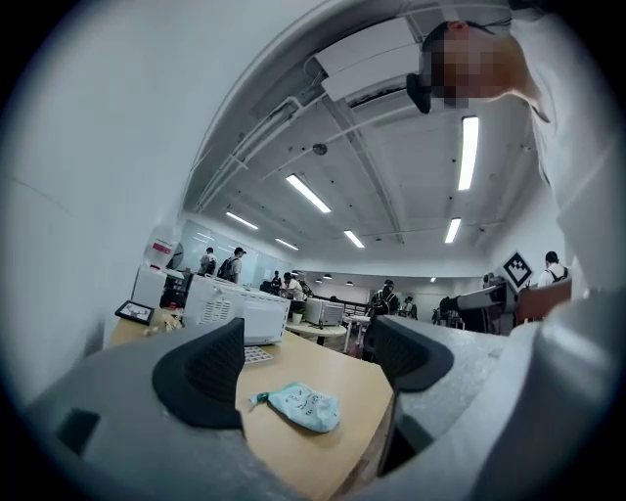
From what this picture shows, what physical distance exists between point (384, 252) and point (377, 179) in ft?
11.100

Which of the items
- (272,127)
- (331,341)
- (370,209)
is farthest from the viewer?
(370,209)

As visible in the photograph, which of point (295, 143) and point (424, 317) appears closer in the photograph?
point (295, 143)

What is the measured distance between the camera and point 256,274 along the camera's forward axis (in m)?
5.584

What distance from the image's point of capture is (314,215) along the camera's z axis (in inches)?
198.91

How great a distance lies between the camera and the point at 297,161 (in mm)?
2993

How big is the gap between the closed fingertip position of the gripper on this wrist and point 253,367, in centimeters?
55.0

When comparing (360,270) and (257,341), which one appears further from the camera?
(360,270)

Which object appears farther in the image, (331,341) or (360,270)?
(360,270)

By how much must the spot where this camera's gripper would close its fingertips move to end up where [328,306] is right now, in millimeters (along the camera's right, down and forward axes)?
(157, 621, 1472)

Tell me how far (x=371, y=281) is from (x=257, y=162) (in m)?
5.403

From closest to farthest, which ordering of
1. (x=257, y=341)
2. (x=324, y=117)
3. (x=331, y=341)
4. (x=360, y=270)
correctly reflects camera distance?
(x=257, y=341) → (x=324, y=117) → (x=331, y=341) → (x=360, y=270)

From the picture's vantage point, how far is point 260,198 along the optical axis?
463.9 centimetres

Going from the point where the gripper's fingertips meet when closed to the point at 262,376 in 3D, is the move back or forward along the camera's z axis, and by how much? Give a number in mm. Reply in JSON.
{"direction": "forward", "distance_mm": 280}

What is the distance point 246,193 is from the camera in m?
4.463

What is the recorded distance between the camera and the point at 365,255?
5738 millimetres

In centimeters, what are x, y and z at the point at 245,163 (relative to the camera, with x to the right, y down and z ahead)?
(-113.6, -137.9, 214.8)

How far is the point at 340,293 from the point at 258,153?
5450 mm

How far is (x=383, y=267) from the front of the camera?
17.018ft

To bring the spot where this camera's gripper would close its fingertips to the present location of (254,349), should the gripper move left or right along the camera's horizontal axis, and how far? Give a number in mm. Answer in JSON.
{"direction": "left", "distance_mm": 275}

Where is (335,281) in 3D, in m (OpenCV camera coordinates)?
(0.888, 1.428, 5.948)

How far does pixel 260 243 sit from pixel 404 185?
17.721 feet

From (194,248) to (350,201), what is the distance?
5142 millimetres

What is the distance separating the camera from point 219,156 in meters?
2.700

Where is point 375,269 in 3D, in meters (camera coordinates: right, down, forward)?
(2.335, 0.870, 5.322)

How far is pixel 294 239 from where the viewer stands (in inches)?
264.78

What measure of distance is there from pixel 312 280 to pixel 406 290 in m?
3.736
